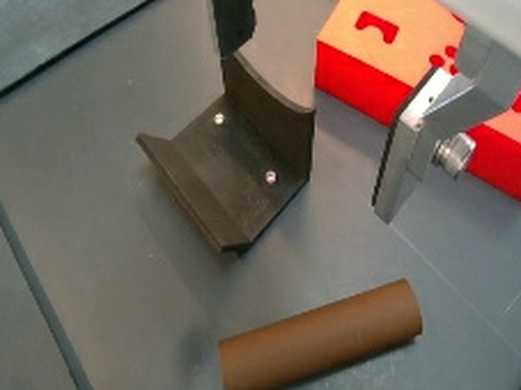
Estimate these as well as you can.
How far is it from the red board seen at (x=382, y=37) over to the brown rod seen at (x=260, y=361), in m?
approx 0.256 meters
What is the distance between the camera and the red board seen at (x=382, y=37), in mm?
Looks like 359 millimeters.
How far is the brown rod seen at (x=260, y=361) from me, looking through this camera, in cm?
25.0 centimeters from the camera.
